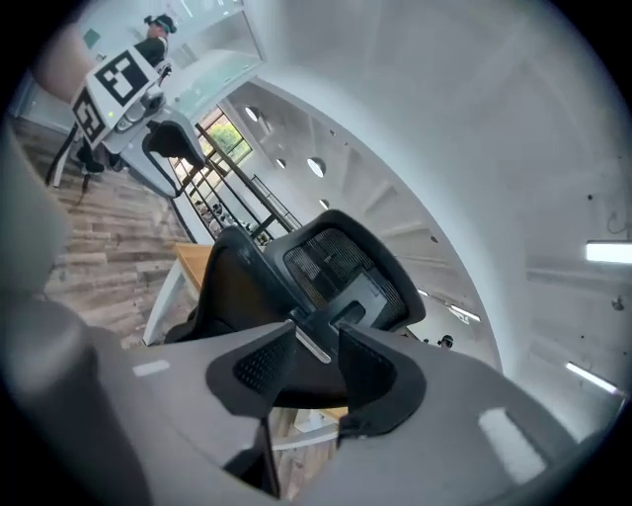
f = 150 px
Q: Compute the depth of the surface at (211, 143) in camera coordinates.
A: ~63.0 inches.
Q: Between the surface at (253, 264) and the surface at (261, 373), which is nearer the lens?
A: The surface at (261, 373).
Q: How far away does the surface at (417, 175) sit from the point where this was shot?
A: ~54.6 inches.
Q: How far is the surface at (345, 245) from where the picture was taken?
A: ~10.8 inches.
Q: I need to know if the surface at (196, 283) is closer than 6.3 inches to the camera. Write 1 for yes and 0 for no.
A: 0
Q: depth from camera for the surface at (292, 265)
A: ~11.1 inches.
